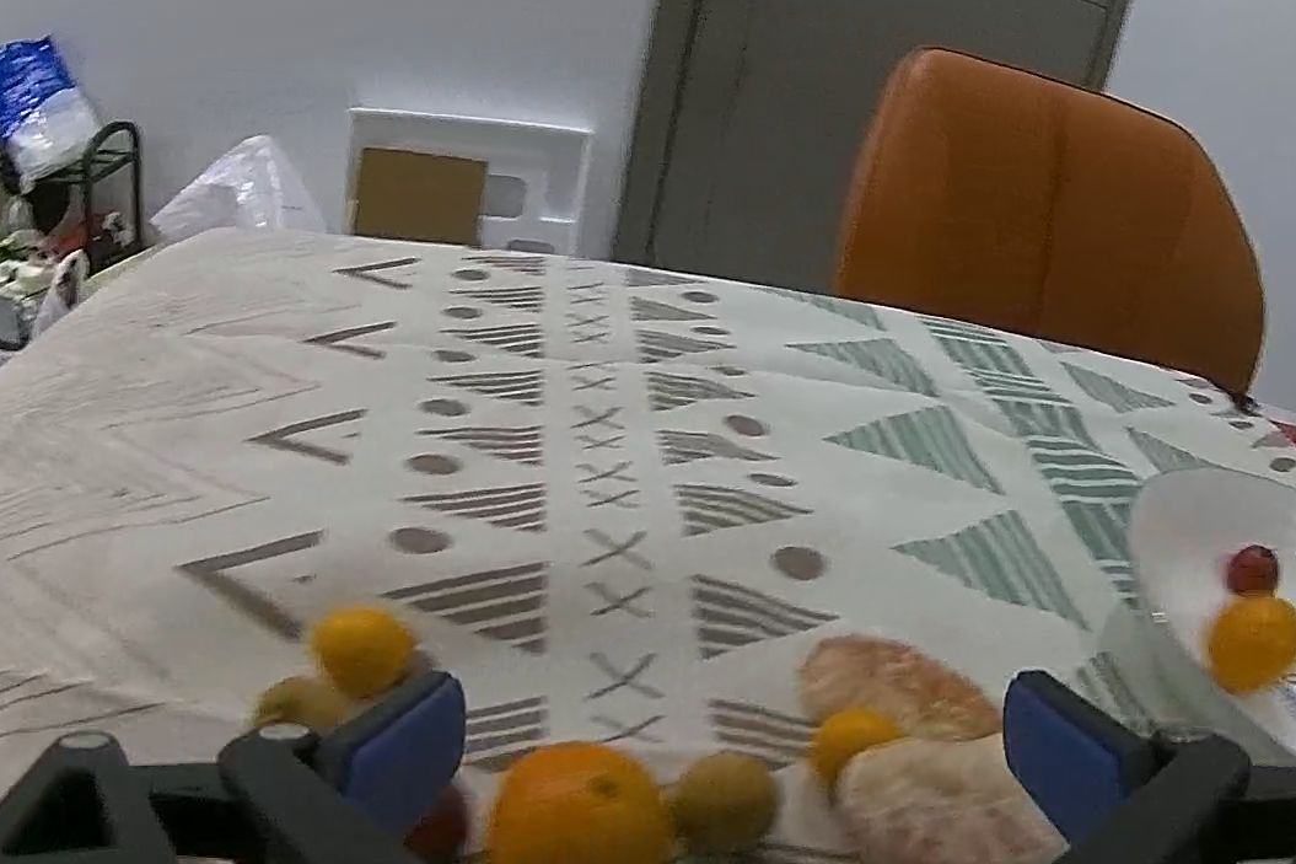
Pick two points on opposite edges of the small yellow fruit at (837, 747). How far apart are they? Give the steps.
Real size ≈ 2.3 cm
Edge pixels: (811, 768), (881, 715)
Size in the image = √((881 - 811)² + (768 - 715)²) = 88 px
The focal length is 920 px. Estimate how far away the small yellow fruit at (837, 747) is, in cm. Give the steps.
Depth = focal length × real size / size in the image = 920 × 2.3 / 88 = 24.0 cm
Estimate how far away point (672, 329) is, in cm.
45.3
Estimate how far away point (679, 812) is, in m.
0.205
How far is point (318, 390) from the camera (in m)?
0.343
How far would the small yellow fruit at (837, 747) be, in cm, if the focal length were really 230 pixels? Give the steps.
Depth = focal length × real size / size in the image = 230 × 2.3 / 88 = 6.0 cm
